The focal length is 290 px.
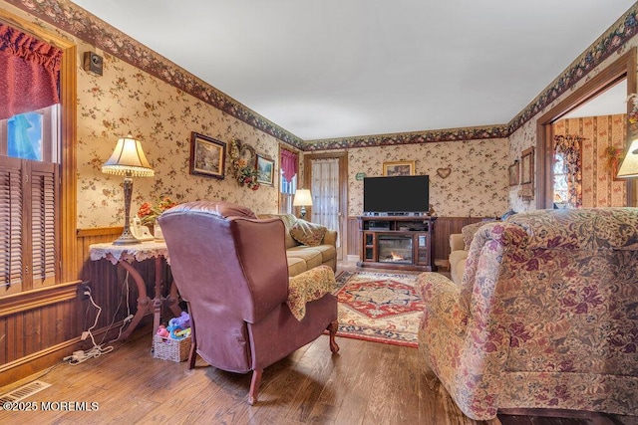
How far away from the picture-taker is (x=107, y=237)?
2232 mm

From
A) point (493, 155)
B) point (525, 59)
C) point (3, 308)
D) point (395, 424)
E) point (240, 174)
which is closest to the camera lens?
point (395, 424)

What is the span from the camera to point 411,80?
3113 millimetres

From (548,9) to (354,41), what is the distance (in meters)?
1.37

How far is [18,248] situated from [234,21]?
208 centimetres

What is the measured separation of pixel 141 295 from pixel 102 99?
4.95 feet

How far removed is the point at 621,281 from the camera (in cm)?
113

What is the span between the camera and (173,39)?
2.40m

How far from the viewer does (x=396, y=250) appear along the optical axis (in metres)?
5.02

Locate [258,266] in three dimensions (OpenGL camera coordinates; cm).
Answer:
(-29, -26, -141)

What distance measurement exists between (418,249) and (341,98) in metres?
2.73

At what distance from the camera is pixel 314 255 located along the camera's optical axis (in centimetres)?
355

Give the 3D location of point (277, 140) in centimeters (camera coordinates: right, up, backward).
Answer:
(-71, 123, -497)

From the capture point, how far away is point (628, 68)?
84.7 inches

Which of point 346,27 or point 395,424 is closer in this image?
point 395,424

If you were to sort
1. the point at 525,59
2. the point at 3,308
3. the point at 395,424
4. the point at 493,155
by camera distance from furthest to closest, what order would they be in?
the point at 493,155 → the point at 525,59 → the point at 3,308 → the point at 395,424

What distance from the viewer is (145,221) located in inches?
92.4

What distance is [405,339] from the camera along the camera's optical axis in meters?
2.23

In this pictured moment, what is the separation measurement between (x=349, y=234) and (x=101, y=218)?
4.19 m

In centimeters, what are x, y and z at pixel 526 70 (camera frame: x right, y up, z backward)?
(211, 145, -294)

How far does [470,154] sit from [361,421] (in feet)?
15.8

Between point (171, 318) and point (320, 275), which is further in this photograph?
point (171, 318)

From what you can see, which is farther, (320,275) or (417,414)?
(320,275)
